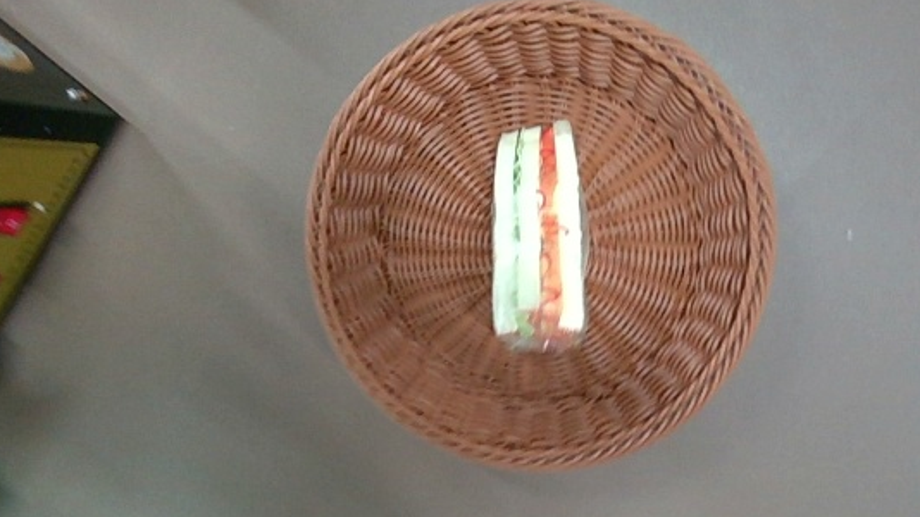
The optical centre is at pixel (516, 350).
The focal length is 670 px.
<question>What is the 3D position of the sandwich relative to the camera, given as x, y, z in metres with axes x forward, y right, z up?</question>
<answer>[0.373, 0.011, 0.063]</answer>
